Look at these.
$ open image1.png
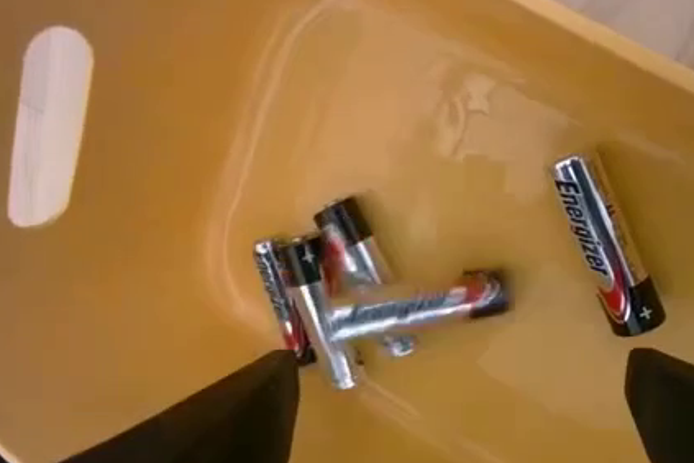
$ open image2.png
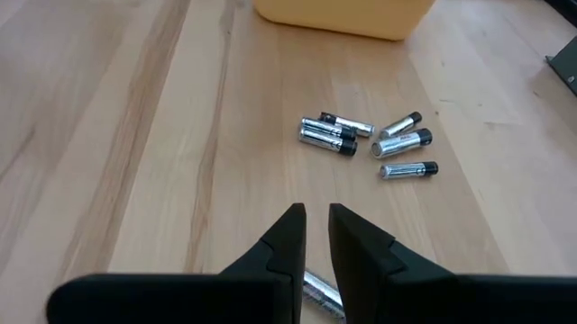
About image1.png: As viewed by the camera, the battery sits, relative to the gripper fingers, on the right.
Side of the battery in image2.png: right.
